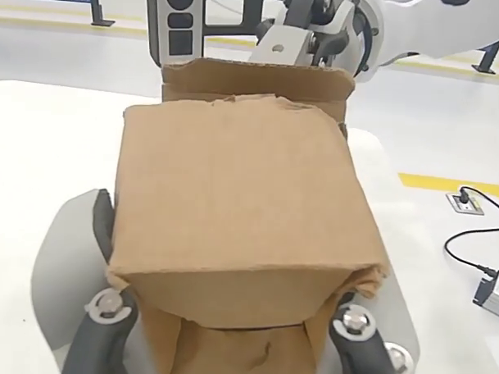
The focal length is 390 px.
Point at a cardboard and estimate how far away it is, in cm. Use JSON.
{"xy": [244, 221], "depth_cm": 10.2}
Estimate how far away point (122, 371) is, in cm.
8.5
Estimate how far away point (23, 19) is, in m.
2.774
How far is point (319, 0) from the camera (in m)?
0.199
